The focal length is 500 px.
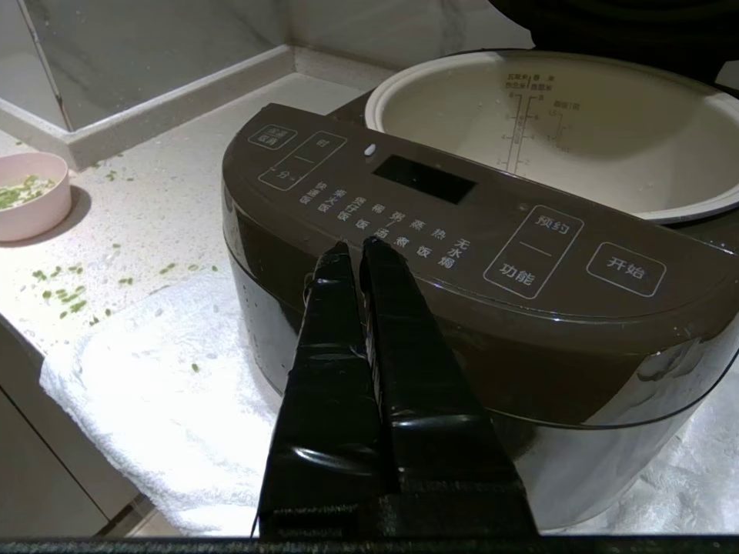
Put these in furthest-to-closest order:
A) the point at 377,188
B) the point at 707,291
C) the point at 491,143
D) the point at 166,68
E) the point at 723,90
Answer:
the point at 166,68, the point at 491,143, the point at 723,90, the point at 377,188, the point at 707,291

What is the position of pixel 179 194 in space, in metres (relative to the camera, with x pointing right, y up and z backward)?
(-0.218, 0.095, -0.552)

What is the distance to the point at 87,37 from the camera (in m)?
0.54

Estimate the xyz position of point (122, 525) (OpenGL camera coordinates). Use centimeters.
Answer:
(-51.0, -51.5, -97.9)

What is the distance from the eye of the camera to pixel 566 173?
0.44 m

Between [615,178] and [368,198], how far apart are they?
30.3 cm

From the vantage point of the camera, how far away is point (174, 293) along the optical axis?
42.7cm

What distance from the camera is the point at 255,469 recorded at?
0.31m

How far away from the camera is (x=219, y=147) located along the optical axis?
2.081 ft

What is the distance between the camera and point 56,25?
510 millimetres

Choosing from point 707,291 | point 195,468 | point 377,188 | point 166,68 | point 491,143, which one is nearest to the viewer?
point 707,291

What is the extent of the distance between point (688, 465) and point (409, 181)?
268 millimetres

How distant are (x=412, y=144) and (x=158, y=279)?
315 mm

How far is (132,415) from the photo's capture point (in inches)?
13.24

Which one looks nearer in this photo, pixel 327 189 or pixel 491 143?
pixel 327 189

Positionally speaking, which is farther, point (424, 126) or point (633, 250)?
point (424, 126)

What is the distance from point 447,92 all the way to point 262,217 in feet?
0.86

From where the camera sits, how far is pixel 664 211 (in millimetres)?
249

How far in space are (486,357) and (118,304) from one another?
0.36 metres

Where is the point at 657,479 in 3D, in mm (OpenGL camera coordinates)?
(173, -123, -315)

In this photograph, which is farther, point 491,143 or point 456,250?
point 491,143

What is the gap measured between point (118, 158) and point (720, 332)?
0.64m

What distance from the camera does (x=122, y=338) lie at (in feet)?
1.26
